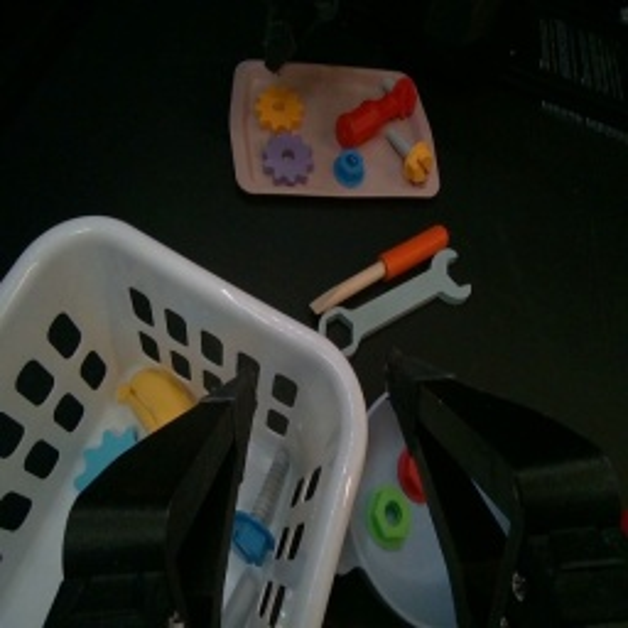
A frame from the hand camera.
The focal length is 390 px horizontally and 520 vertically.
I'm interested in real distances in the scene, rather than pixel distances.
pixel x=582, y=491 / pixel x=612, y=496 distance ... 0.6 cm
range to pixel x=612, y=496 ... 7.2 cm
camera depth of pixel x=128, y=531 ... 6.9 cm
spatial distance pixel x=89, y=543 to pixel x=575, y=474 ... 9.1 cm
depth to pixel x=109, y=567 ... 6.9 cm
